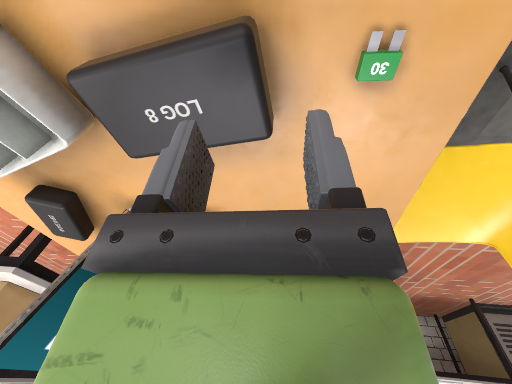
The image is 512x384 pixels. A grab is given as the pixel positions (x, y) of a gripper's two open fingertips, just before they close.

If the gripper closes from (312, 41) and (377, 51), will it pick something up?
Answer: No

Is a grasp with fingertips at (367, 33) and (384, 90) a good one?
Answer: No

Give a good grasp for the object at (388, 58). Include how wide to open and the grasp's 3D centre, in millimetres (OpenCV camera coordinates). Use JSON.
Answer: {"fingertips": [[346, 55], [413, 56]], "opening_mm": 52, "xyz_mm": [100, -110, 172]}

